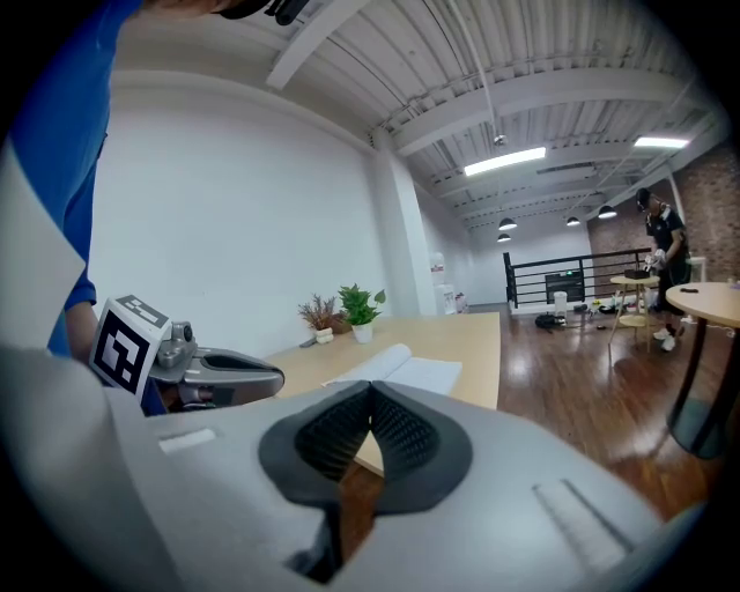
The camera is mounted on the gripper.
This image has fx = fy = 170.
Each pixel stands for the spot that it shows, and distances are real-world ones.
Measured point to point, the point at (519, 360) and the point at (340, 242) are 213.2cm apart.
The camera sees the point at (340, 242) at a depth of 136.3cm.
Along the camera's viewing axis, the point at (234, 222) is 76.6cm out.
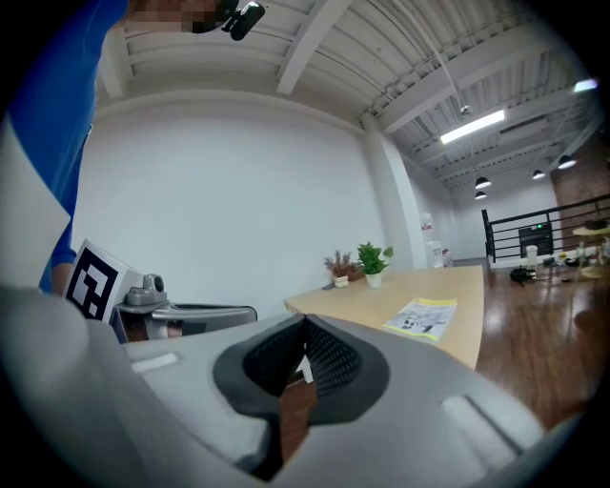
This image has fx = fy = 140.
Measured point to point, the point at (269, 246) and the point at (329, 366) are 97.7cm apart.
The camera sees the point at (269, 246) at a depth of 100.3cm.
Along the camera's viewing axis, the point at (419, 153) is 263.2cm out.
